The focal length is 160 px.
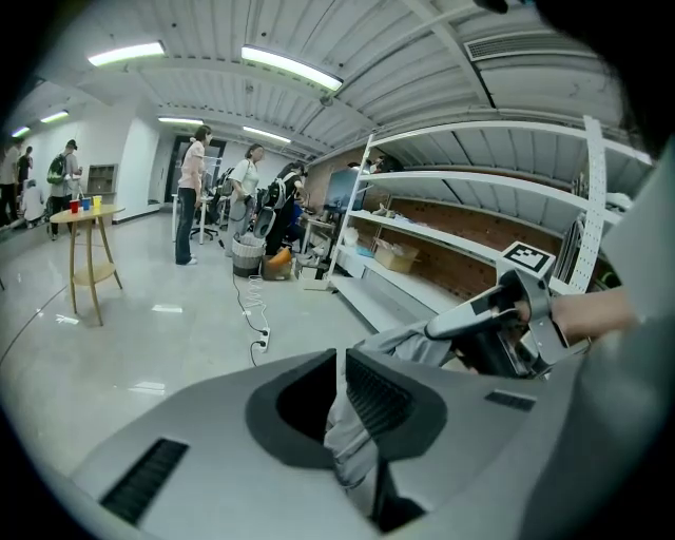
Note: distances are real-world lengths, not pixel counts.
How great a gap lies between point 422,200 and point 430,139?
0.684 m

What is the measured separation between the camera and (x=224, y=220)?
3.616 m

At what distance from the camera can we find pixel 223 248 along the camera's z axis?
7.547 feet

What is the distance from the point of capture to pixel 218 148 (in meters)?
3.490

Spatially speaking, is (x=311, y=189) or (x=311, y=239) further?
(x=311, y=189)

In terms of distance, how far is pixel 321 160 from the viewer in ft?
14.033

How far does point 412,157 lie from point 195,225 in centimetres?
386.5

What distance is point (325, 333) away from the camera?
1280 millimetres

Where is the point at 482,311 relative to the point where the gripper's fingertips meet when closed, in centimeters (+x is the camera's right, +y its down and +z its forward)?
(14.9, -1.1, 2.5)

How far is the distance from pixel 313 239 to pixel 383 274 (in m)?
3.176

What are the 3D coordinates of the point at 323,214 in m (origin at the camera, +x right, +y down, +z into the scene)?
(-0.302, -1.211, 3.162)

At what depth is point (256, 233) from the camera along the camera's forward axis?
6.789 ft

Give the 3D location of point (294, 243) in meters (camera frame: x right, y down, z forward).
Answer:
(-0.939, -0.654, 3.361)

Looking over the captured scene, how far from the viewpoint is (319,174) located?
14.488ft

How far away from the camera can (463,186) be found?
35.84 inches

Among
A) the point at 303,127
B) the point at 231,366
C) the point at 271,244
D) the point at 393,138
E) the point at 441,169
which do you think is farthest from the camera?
the point at 303,127

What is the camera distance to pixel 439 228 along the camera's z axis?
4.921 feet

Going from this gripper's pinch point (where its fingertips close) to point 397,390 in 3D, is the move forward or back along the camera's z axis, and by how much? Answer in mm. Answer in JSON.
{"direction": "back", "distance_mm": 50}

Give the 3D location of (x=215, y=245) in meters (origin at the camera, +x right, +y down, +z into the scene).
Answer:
(-2.097, -0.480, 2.318)

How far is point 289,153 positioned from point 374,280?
5087mm

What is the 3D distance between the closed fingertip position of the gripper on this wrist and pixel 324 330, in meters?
1.288

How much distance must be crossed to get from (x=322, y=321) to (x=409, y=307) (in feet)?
3.356

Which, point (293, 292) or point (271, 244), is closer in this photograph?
point (293, 292)

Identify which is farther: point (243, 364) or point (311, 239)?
point (311, 239)

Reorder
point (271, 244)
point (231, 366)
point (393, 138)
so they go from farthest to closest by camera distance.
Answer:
point (271, 244) → point (393, 138) → point (231, 366)

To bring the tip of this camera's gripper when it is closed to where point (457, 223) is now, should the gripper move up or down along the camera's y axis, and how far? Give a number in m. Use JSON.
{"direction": "up", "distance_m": 0.555}

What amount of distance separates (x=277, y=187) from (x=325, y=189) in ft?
7.734
